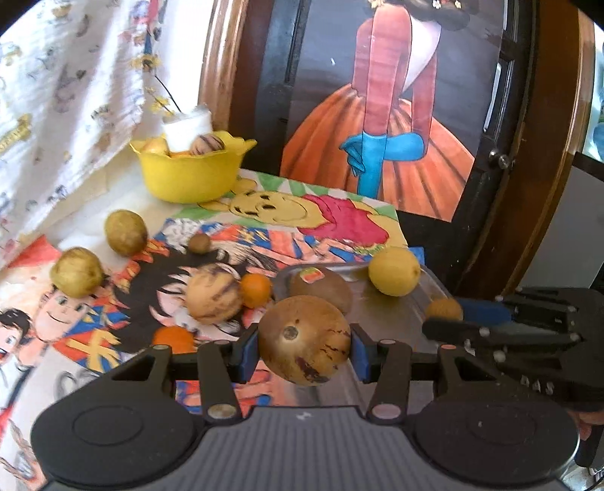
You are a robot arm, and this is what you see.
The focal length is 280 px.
Operator: In the real world, how wide is the striped melon at x=211, y=298 in cm? Reply in plain English.
Robot: 5.0cm, roughly.
Operator: What's the spatial distance between the large round brown fruit at x=304, y=338 and the kiwi at x=323, y=289 in cm? Reply in plain English.
Robot: About 11.7cm.
Operator: what depth is the yellow bowl at x=188, y=177 at
In cm, please. Reply in plain English.
Robot: Somewhere near 37.6cm.
Operator: i need the depth for the striped melon at x=211, y=298
In cm, please. Reply in plain English.
Robot: It's about 21.8cm away.
